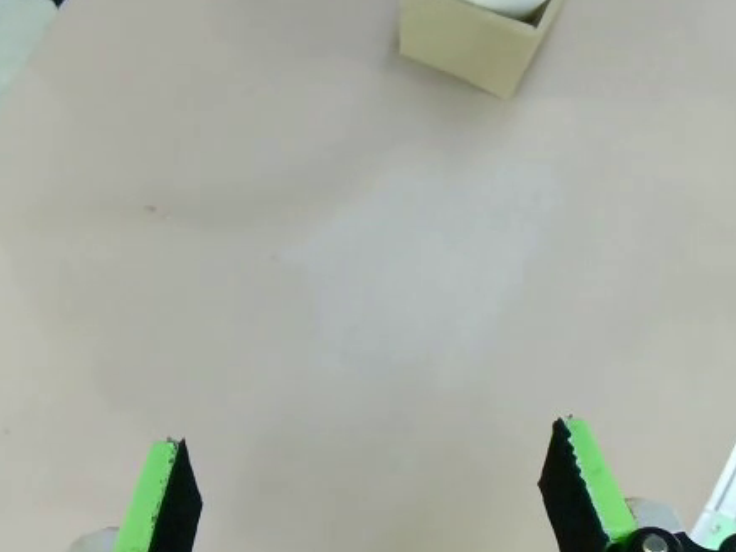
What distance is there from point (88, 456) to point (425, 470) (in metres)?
0.226

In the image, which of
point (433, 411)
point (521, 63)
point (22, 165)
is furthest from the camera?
point (22, 165)

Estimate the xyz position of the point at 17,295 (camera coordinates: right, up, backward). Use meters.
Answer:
(-0.252, -0.013, -0.391)

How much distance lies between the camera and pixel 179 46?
412 mm

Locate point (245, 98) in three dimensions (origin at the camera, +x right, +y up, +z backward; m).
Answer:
(-0.084, 0.123, -0.404)

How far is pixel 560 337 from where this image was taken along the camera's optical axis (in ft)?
1.231

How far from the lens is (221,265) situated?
1.275 feet

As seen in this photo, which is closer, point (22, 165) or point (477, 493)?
point (477, 493)

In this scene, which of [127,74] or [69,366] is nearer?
[69,366]

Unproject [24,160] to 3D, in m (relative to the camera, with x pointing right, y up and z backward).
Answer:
(-0.257, 0.089, -0.405)

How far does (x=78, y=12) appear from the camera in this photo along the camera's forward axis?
0.420 metres

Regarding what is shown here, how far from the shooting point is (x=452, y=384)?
37.3cm

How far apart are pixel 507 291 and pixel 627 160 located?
0.415 feet

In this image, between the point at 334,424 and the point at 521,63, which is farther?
the point at 334,424

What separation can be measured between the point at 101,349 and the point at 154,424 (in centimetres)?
6.3

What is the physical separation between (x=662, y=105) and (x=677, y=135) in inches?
0.96

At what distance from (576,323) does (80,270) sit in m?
0.335

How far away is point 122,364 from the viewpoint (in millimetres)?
382

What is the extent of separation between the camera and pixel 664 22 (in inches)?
15.86

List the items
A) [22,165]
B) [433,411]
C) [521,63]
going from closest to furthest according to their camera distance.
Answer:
1. [521,63]
2. [433,411]
3. [22,165]

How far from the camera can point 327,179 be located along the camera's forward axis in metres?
0.394

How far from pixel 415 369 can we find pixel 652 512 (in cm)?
27.7

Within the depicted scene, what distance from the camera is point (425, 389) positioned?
374mm
